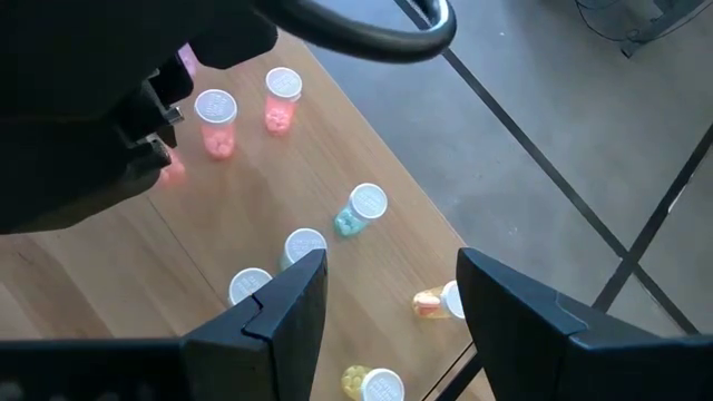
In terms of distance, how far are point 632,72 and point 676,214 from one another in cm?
96.1

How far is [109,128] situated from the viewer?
9.8 cm

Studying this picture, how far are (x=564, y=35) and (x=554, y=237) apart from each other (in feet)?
4.496

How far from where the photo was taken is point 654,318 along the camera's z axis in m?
1.691

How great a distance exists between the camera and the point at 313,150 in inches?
12.95

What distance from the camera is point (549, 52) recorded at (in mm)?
2112

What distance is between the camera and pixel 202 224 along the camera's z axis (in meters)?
0.274

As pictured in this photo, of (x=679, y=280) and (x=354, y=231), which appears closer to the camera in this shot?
(x=354, y=231)

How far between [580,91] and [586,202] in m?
0.717

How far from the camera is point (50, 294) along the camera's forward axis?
34.7cm

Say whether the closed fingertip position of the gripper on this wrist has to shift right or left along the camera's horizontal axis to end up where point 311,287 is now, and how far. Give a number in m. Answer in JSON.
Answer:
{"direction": "left", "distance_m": 0.022}

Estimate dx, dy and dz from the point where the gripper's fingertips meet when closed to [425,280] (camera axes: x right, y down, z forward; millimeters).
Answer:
(43, 51, 207)

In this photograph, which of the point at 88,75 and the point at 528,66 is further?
the point at 528,66

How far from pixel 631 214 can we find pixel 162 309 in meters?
2.214

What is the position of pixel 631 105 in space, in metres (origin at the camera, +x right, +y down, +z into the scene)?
(1.649, -0.591, 2.202)

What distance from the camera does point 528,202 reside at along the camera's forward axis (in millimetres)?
1674

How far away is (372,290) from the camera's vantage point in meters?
0.299

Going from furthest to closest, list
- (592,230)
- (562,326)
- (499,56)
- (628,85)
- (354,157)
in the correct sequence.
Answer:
(628,85), (499,56), (592,230), (354,157), (562,326)

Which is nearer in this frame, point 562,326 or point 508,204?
point 562,326

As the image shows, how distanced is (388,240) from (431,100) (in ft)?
4.911

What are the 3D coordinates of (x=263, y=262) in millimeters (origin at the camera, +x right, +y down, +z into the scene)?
(-77, 47, 279)

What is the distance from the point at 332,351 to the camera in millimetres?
272

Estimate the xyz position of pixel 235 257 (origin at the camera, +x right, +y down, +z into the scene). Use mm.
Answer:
(-97, 43, 274)

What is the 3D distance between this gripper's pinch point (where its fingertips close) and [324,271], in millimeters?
26

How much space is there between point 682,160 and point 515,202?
4.529 ft

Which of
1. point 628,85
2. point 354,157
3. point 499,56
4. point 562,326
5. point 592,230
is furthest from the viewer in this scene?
point 628,85

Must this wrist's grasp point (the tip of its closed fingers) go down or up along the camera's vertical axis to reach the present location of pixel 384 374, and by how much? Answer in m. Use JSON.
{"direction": "down", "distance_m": 0.086}
